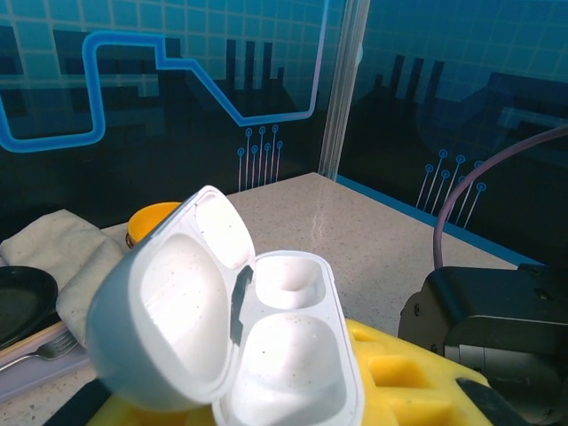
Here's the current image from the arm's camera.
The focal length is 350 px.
> Distance of point (x=507, y=58) from camera < 50 centimeters?
nope
> Give me the range from the camera to point (x=5, y=308). In centimeters, please. A rough figure will do.
38 centimeters
> Which one is closer up, point (x=5, y=197) or point (x=262, y=57)?
point (x=5, y=197)
